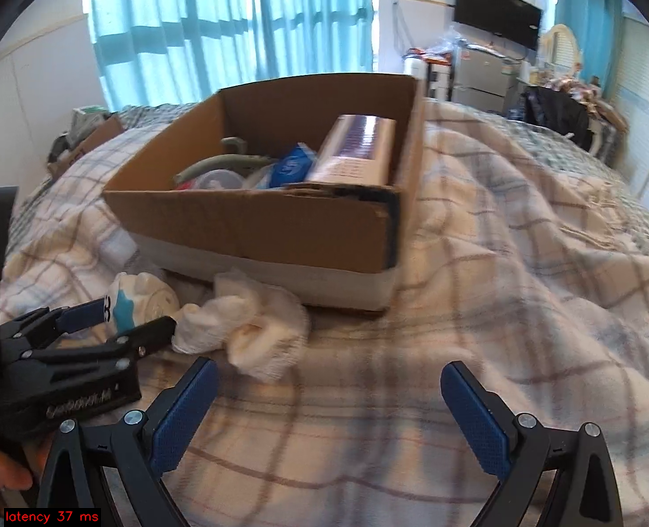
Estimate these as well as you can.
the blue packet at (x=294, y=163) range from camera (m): 0.221
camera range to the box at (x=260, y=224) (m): 0.125
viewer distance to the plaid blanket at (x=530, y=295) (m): 0.135
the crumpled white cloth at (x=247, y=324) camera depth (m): 0.144
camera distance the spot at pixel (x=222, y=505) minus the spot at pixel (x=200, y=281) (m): -0.121
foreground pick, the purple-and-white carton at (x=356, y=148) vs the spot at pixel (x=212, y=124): purple-and-white carton at (x=356, y=148)
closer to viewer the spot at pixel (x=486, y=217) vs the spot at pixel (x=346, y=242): spot at pixel (x=346, y=242)
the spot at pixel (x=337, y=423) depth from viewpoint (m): 0.137
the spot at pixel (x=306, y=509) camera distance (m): 0.096
